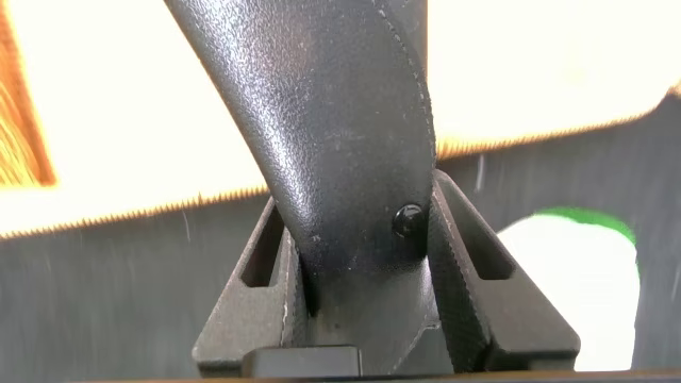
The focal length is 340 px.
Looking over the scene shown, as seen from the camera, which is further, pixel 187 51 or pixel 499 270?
pixel 187 51

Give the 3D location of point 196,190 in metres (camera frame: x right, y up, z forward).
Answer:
(-0.073, 0.000, 0.183)

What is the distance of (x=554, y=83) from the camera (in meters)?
0.24

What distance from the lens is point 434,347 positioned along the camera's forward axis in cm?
25.0

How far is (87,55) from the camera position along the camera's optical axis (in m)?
0.23

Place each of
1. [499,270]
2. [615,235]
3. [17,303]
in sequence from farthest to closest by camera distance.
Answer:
[615,235]
[17,303]
[499,270]

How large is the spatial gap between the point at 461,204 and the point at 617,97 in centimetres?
16.9

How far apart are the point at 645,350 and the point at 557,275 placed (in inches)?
4.51

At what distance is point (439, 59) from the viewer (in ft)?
0.79

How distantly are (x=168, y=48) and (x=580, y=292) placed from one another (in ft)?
1.06

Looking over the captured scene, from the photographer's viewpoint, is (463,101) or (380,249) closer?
(380,249)

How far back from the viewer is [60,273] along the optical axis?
232 millimetres

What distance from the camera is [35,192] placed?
22.7 cm

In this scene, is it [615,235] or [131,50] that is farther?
[615,235]

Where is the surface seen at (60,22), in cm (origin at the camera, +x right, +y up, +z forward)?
(-18.2, 11.1, 22.6)

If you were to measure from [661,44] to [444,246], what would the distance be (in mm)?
200

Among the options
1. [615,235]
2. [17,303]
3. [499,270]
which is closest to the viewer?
[499,270]

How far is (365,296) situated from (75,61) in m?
0.25

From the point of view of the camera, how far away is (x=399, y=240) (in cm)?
10.1

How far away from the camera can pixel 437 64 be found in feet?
0.79

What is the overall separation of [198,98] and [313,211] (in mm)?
183

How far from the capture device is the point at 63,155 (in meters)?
0.23

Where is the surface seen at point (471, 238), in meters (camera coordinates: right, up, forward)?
(0.037, -0.013, 0.092)
